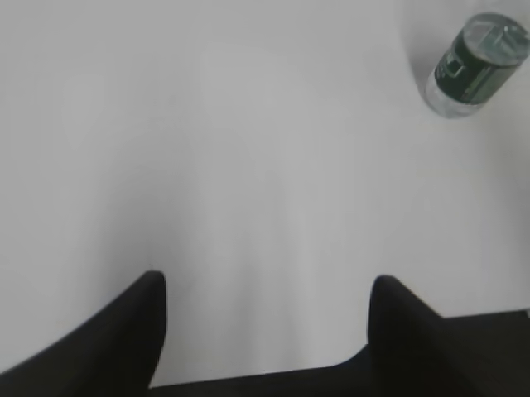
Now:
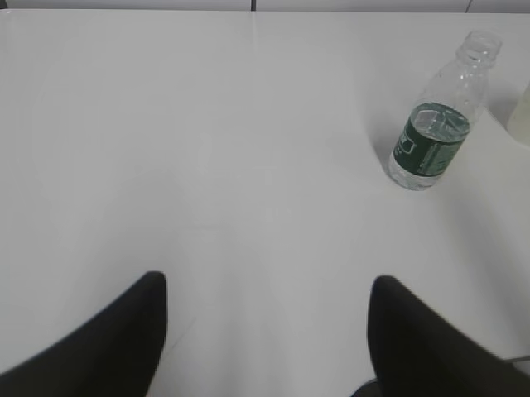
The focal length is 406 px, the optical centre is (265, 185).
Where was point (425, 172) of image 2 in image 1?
[470, 99]
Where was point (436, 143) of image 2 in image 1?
[489, 66]
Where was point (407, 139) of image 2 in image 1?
[455, 59]
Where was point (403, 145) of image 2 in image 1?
[449, 66]
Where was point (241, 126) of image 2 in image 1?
[259, 37]
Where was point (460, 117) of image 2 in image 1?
[526, 35]
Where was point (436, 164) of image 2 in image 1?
[485, 90]
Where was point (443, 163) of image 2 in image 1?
[492, 89]
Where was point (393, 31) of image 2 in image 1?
out of view
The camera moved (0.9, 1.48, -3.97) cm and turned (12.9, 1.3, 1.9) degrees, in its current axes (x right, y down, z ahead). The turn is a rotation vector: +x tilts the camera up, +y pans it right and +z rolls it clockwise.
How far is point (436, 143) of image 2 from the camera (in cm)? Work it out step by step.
Same point in image 1: (489, 66)
Lens distortion: small
Corrected for the turn = (489, 66) rotated by (-12.9, -1.3, -1.9) degrees = (466, 155)
Shift in x = 466 − 436 = 30 px
Pixels from centre = 466 − 265 = 201 px
Depth = (focal length × move right − pixels from centre × move ahead) / shift = (406 × 0.9 − 201 × (-3.97)) / 30 = (365.4 − (-797.97)) / 30 = 1163.37 / 30 = 38.8 cm
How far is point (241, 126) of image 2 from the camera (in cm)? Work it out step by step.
Same point in image 1: (259, 37)
Lens distortion: small
Corrected for the turn = (259, 37) rotated by (-12.9, -1.3, -1.9) degrees = (247, 135)
Shift in y = 135 − 126 = 9 px, too small to triangulate
Estimated depth ≈ 49.3 cm
